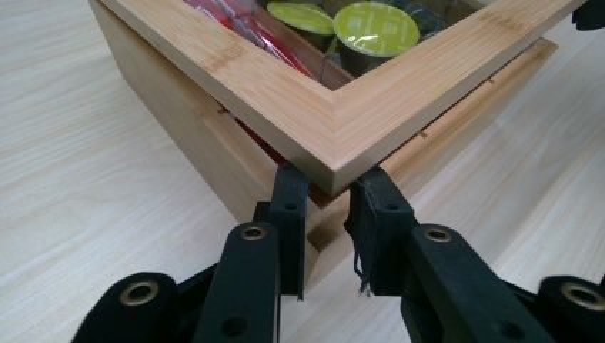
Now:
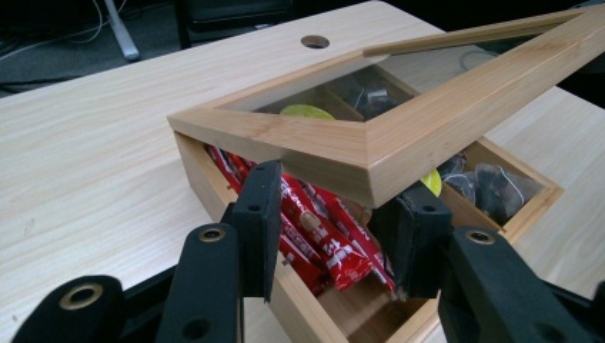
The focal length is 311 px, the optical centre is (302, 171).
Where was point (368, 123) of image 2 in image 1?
moved
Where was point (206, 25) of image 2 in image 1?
out of view
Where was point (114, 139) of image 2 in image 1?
[23, 31]
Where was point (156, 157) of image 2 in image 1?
[79, 50]
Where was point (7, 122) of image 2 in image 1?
out of view
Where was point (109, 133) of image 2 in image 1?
[15, 25]
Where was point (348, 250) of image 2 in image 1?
hidden
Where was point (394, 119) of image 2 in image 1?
moved
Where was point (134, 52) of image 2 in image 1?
out of view
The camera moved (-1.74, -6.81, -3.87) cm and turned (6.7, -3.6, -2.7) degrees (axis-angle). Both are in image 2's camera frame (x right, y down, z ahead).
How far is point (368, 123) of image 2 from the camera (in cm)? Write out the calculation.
In image 1: it moved, so can't triangulate
Estimated depth ≈ 10.5 cm
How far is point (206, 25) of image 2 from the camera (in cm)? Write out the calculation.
In image 1: out of view, so can't triangulate
Estimated depth ≈ 106.3 cm
